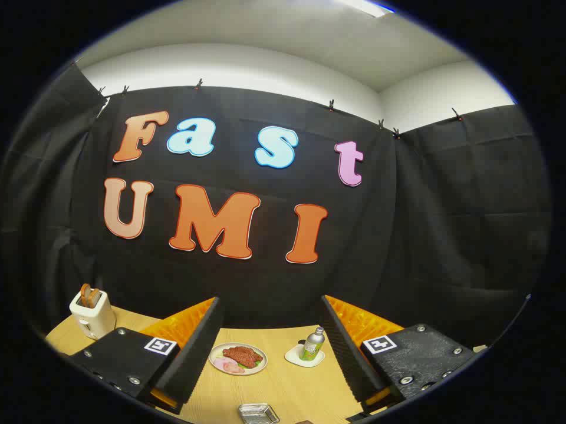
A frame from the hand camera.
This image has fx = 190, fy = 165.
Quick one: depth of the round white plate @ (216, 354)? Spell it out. Forty-six centimetres.
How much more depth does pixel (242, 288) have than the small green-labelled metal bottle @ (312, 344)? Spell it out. Thirty-one centimetres.
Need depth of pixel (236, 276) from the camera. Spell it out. Seventy-eight centimetres.
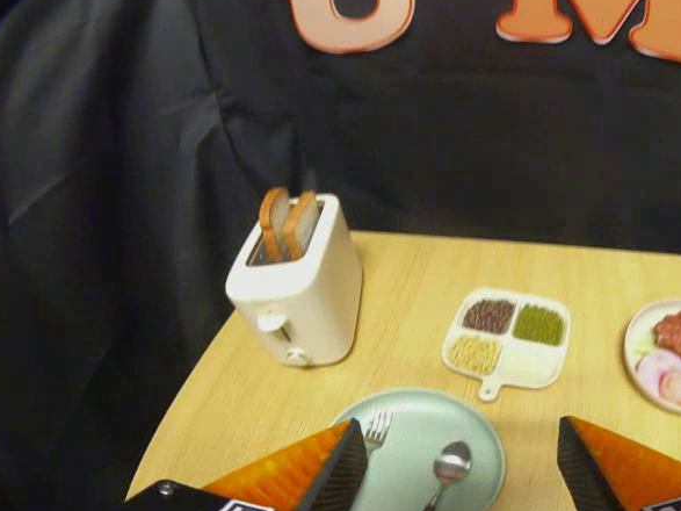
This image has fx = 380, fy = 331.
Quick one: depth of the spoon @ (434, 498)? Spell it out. Thirty centimetres.
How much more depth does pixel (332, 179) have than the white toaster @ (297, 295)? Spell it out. Forty-five centimetres.
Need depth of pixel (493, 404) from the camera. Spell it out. Thirty-nine centimetres.
